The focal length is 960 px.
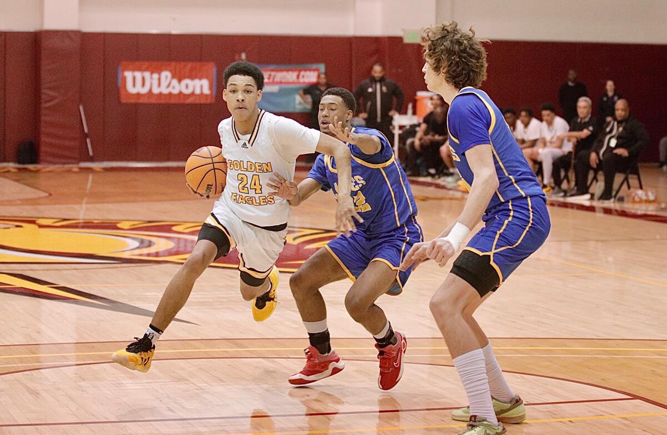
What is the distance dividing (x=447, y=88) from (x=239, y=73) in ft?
4.89

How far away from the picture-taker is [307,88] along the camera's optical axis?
2016 centimetres

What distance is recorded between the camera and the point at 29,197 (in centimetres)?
1412

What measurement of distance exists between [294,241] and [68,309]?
3682 millimetres

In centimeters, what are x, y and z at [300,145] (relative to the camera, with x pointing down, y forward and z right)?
(-40, 530, -18)

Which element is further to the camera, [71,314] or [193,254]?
[71,314]

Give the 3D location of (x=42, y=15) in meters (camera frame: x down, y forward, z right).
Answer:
(-4.12, 19.56, -5.92)

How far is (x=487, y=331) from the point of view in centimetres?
652

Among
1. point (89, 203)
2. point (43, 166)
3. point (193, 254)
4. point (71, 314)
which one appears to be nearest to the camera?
point (193, 254)

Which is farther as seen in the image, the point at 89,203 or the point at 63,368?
the point at 89,203

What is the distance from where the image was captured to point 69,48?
1939cm

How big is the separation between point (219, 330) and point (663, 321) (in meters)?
3.19

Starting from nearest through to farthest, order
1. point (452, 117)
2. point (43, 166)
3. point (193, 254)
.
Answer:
point (452, 117), point (193, 254), point (43, 166)

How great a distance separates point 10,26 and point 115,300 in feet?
45.2

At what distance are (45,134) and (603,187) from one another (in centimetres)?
1113

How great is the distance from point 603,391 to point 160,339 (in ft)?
9.06

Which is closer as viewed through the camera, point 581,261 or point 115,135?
point 581,261

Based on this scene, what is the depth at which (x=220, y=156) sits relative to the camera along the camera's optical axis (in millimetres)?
5848

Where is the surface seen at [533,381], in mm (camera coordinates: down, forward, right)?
(906, 5293, 1100)

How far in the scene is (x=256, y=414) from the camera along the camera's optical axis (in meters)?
4.65

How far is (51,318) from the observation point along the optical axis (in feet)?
21.9

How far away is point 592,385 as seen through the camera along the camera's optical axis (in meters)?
5.23

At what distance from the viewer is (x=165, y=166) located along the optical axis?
66.5 ft
